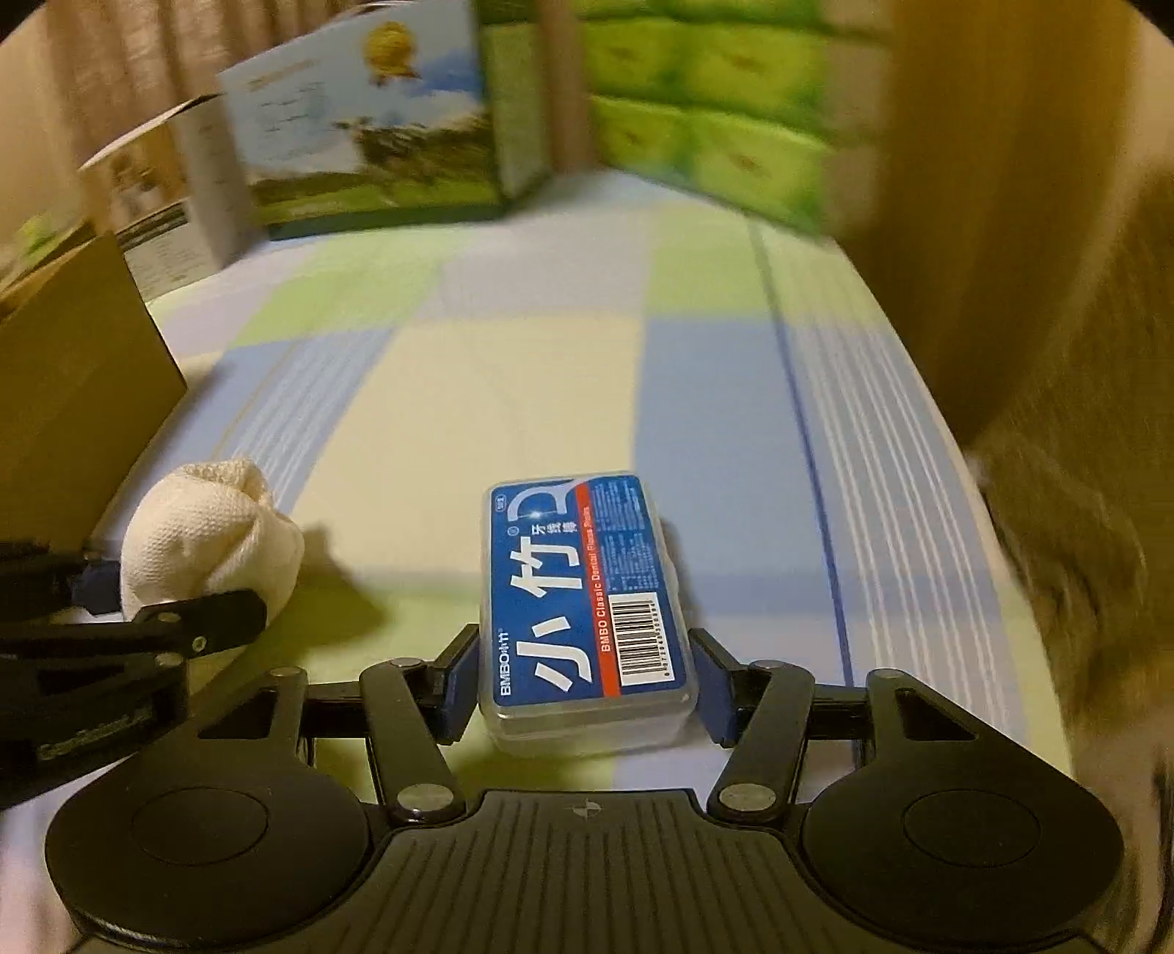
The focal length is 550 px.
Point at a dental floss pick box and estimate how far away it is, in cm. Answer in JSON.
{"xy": [585, 613], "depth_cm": 12.9}
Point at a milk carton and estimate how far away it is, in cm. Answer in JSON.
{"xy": [367, 118], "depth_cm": 33.6}
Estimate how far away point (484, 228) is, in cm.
39.5
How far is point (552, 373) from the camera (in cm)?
26.5
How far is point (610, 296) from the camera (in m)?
0.309
